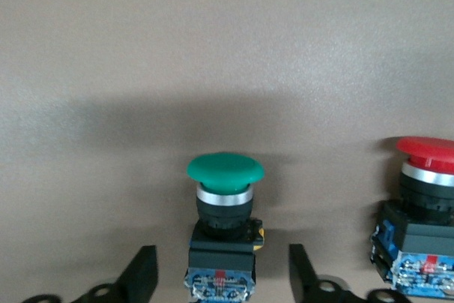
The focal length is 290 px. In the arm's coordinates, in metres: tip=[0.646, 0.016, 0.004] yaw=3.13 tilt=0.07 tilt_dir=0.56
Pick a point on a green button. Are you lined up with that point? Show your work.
Green button: at (225, 228)
Spot straight below the gripper: (222, 255)
Offset right in the picture ≈ 0.004 m
Offset up in the picture ≈ 0.023 m
Picture right, in the arm's axes = (cos(yaw), sin(yaw)) = (cos(3.13), sin(3.13)) = (-1.000, 0.012)
Picture up, in the arm's axes = (-sin(yaw), cos(yaw)) = (-0.012, -1.000)
Move = offset right · picture right + offset up · picture up = 0.004 · (-1.000, 0.012) + 0.023 · (-0.012, -1.000) = (-0.004, -0.023) m
Goal = tip + move = (0.646, 0.016) + (-0.004, -0.023) = (0.642, -0.007) m
Length of the move = √((-0.004)² + (-0.023)²) = 0.023 m
Lined up (within 0.02 m)? 0.023 ≥ 0.02, so no
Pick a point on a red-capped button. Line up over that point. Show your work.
Red-capped button: at (430, 208)
Spot straight below the gripper: (222, 255)
Offset right in the picture ≈ 0.103 m
Offset up in the picture ≈ 0.033 m
Picture right, in the arm's axes = (cos(yaw), sin(yaw)) = (cos(3.13), sin(3.13)) = (-1.000, 0.012)
Picture up, in the arm's axes = (-sin(yaw), cos(yaw)) = (-0.012, -1.000)
Move = offset right · picture right + offset up · picture up = 0.103 · (-1.000, 0.012) + 0.033 · (-0.012, -1.000) = (-0.103, -0.032) m
Goal = tip + move = (0.646, 0.016) + (-0.103, -0.032) = (0.543, -0.016) m
Length of the move = √((-0.103)² + (-0.032)²) = 0.108 m
Lined up before the move (within 0.02 m)? 0.108 ≥ 0.02, so no
